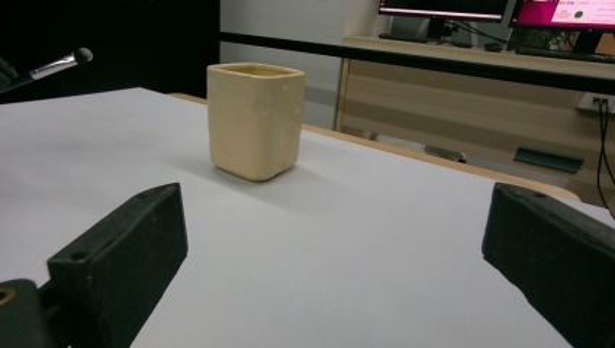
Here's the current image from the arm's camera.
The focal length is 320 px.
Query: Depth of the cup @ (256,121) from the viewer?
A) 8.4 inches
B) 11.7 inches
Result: B
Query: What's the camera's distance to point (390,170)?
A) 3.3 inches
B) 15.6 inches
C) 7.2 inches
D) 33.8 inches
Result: B
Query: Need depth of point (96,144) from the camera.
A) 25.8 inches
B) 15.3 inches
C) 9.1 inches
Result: B
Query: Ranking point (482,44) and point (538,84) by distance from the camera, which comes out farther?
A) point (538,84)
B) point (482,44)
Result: B
